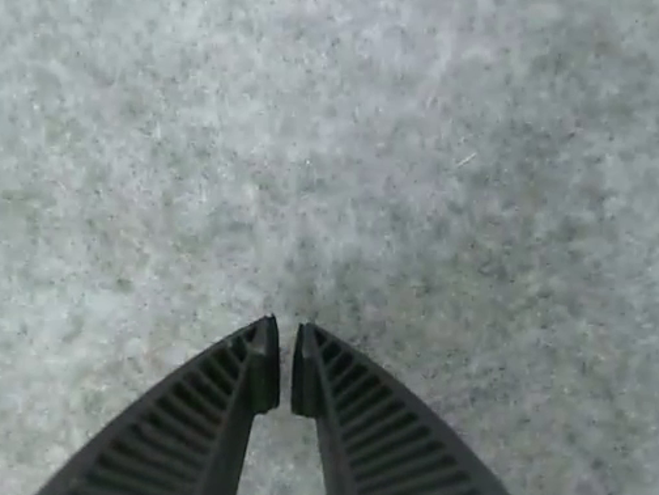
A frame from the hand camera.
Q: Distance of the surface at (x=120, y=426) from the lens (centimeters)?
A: 9.3
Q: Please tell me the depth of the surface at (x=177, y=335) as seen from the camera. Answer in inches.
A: 5.4
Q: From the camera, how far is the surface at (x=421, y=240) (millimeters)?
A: 137
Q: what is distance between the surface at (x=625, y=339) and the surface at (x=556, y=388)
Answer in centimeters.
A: 1.9
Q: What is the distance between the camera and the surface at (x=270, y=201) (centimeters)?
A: 13.9
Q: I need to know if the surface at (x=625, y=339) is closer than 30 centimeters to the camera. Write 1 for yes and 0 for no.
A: 1
